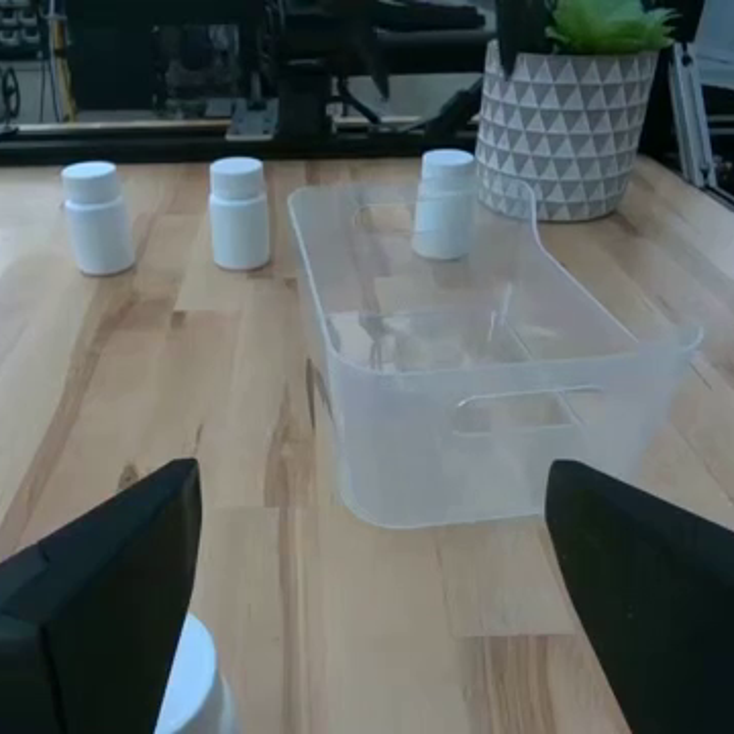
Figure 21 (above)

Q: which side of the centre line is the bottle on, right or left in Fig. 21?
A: left
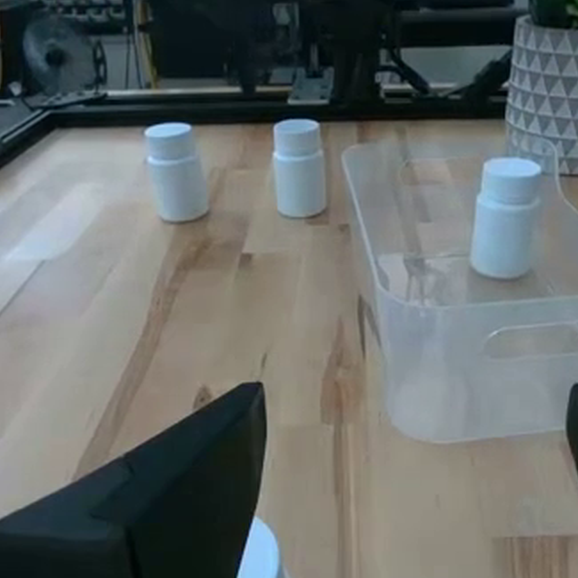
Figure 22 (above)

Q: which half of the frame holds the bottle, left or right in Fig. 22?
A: right
